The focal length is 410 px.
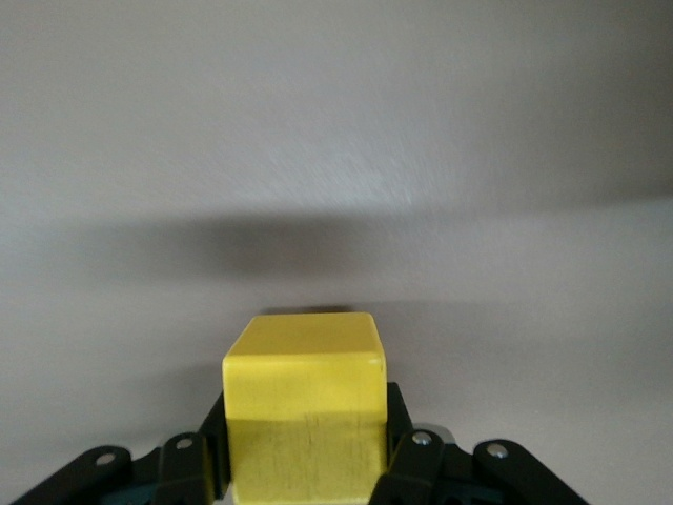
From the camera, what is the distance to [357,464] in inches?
4.76

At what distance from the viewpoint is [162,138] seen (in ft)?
0.589

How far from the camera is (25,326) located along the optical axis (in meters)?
0.185

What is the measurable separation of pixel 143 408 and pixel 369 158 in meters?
0.157

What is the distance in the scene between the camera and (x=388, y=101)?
0.181 m

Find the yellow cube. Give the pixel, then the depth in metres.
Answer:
(305, 417), 0.119 metres

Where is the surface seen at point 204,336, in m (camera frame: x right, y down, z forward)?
(-0.062, 0.038, 0.188)

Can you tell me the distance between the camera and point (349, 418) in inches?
4.71

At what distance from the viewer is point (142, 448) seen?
0.629ft

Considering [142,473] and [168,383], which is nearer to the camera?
[142,473]

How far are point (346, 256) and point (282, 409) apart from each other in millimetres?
83

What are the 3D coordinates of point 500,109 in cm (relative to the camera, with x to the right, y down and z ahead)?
(7.3, -6.5, 18.3)

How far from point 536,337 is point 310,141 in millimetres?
140

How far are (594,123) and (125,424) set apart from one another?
0.850 ft

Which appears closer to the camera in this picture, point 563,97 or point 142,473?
point 142,473

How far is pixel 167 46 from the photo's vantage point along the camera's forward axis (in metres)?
0.176

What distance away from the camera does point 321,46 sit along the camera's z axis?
0.584 ft
